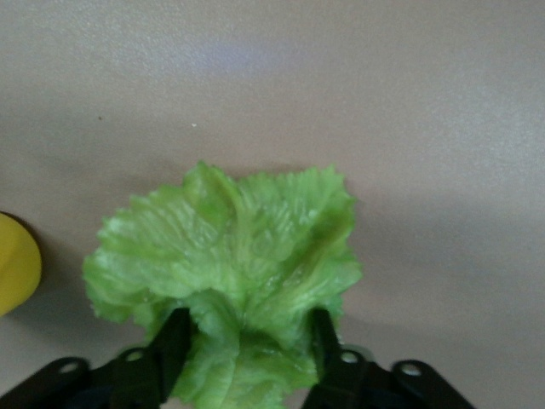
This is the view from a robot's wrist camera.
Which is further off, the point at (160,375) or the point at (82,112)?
The point at (82,112).
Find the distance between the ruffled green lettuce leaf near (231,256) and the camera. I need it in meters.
Roughly 0.125 metres.
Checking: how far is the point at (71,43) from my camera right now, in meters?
Roughly 0.130 metres.
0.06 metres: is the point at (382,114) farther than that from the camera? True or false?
True.
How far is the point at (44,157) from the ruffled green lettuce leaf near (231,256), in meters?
Roughly 0.092 metres.
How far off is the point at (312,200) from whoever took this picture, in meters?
Roughly 0.130 metres.
